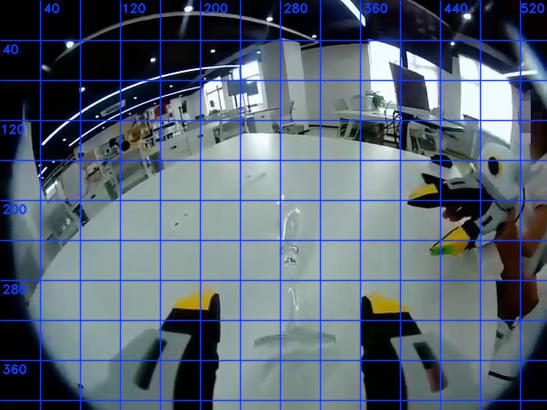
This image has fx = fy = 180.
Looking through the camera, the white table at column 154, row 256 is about 0.26 metres away.
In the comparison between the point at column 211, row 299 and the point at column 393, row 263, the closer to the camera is the point at column 211, row 299.
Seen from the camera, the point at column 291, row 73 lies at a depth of 3.14 metres.
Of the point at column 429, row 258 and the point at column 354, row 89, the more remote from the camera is the point at column 354, row 89.
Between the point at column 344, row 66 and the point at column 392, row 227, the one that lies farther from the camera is the point at column 344, row 66.
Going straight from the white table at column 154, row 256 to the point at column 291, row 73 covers 4.25 metres.
